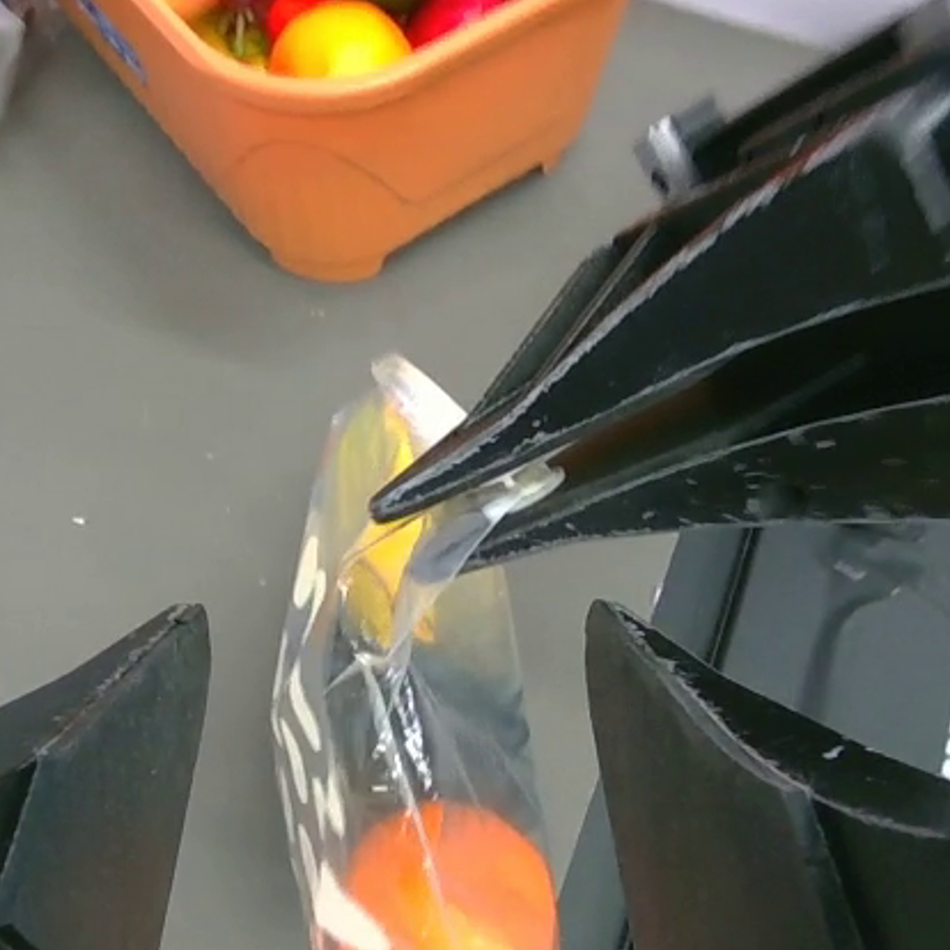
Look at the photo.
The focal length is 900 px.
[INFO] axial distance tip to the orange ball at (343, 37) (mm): 352
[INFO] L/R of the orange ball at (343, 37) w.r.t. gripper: left
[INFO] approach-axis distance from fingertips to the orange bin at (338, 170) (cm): 32.7
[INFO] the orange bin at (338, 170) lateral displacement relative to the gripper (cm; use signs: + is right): -2.8
